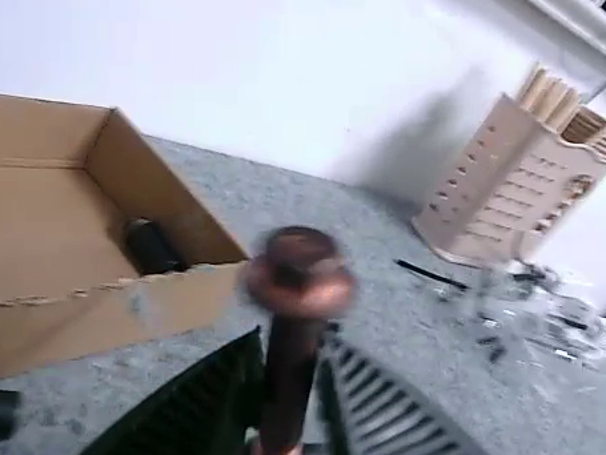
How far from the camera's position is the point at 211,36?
49.3 cm

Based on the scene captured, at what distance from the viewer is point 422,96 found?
651 mm

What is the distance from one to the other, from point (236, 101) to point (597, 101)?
0.49m

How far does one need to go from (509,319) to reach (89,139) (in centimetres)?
36.6

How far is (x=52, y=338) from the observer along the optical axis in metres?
0.26

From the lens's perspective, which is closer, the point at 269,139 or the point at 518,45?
the point at 269,139

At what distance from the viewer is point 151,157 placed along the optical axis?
0.36 metres

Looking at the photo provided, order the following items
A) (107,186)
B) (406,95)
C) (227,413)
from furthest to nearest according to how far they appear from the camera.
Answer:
(406,95)
(107,186)
(227,413)

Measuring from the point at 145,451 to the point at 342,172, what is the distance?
1.892 feet

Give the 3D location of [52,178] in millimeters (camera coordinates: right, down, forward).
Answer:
(-155, -30, 375)

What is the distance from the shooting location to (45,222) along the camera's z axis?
0.34 metres

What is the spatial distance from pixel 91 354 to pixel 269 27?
1.097ft

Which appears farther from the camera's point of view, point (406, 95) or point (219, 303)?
point (406, 95)

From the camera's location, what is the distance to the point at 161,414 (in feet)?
0.34

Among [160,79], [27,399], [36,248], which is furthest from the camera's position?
[160,79]

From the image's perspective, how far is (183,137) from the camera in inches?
21.12

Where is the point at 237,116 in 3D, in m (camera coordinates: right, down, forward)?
(-0.060, -0.101, 0.553)

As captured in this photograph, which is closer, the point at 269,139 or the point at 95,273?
the point at 95,273

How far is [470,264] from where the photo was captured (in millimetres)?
616

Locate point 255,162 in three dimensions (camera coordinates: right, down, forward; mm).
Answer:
(-44, -59, 553)

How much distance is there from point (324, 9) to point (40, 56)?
9.22 inches

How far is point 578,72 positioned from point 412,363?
511 millimetres

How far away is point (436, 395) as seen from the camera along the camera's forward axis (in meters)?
0.39
